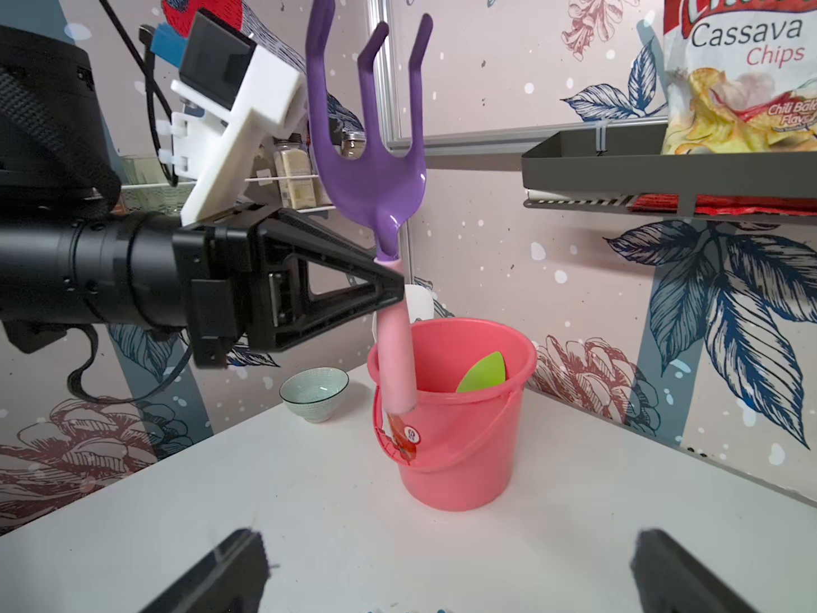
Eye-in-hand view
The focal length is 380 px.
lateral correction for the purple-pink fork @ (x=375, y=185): left
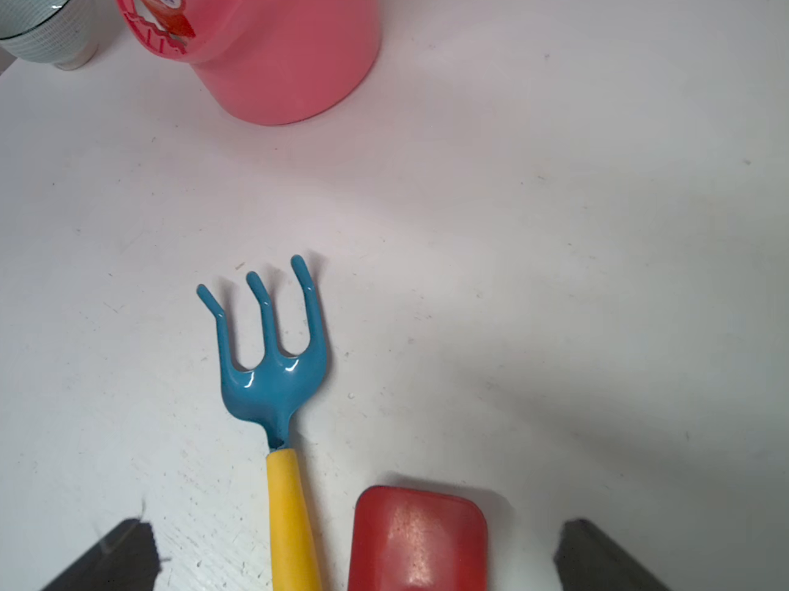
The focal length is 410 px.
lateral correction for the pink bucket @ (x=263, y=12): left
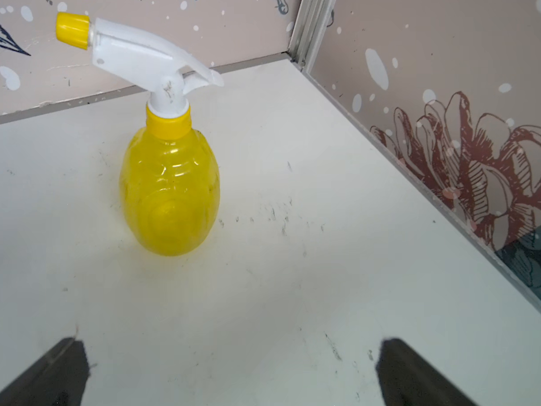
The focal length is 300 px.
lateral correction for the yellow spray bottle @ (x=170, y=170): left
